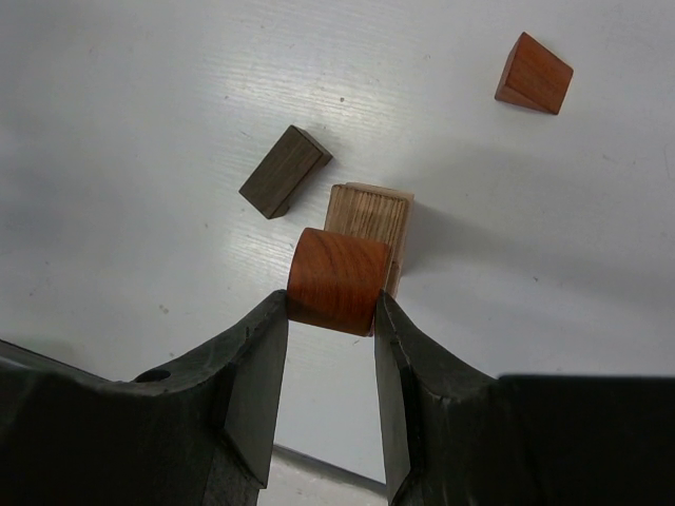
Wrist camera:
Prompt: Is the separation between the spot at [352, 278] and the camera under 8 centimetres? True or false?
Response: False

Prompt: Check whether the distance from the camera to the tan tower located at [369, 216] exceeds 38 centimetres. True or false?
Response: False

Prompt: I need to know which is nearer the camera, the spot at [238, 461] or the reddish block located at [335, 276].
Response: spot at [238, 461]

Prompt: Say the depth of the spot at [232, 197]. I need it in cm. Leave out the unit.
Response: 32.0

Prompt: How far does the spot at [25, 333] lie from the point of view of this shot? I need it in cm. Leave out the unit.
Response: 38.1

Prompt: Determine the distance from the tan tower located at [369, 216] to the reddish block located at [335, 276]. I need it in cm. Leave out the unit.
Response: 3.4

Prompt: I'd like the distance from the camera to the spot at [578, 298]. I need it in cm. Leave out the unit.
Response: 28.3

Prompt: How much distance separates the camera from the spot at [17, 43]? I need it in cm. Leave out the unit.
Response: 33.4

